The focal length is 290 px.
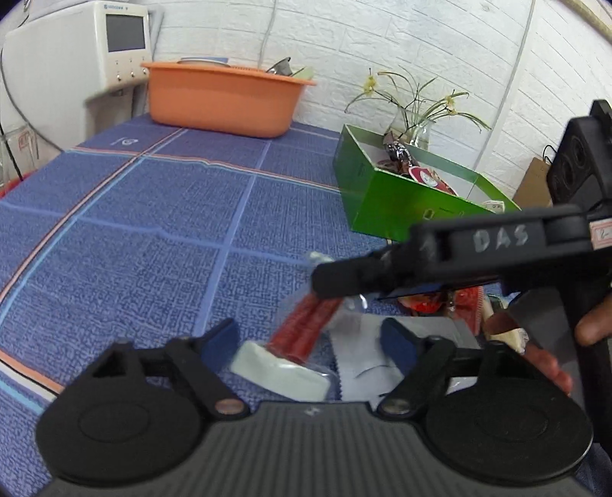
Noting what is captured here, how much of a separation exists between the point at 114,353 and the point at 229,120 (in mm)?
447

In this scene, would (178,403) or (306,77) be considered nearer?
(178,403)

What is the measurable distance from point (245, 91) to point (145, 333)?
1.304 ft

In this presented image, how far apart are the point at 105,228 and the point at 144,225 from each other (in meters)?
0.037

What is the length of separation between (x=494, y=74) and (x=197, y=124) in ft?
2.547

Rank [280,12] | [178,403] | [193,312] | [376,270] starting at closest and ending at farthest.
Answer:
[178,403] → [376,270] → [193,312] → [280,12]

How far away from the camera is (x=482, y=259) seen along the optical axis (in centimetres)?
9.0

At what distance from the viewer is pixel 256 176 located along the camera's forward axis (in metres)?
0.336

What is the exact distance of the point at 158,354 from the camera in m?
0.084

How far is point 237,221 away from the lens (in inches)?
9.83

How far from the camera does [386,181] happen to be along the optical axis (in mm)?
255

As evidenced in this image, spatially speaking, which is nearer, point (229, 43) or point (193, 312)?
point (193, 312)

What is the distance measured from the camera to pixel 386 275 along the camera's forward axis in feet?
0.393

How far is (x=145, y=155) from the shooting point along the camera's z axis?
1.031 ft

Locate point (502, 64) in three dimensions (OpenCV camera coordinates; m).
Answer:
(0.532, -0.540, 0.542)

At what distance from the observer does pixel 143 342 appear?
0.438 ft

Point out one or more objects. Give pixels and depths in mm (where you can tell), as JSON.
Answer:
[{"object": "white appliance", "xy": [77, 65]}, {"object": "orange basin", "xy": [226, 99], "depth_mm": 402}, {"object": "green box", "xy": [413, 199], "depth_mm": 267}, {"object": "white packet", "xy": [360, 367], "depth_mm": 147}]

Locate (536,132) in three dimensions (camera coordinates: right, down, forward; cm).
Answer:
(72.1, -39.6, 65.5)
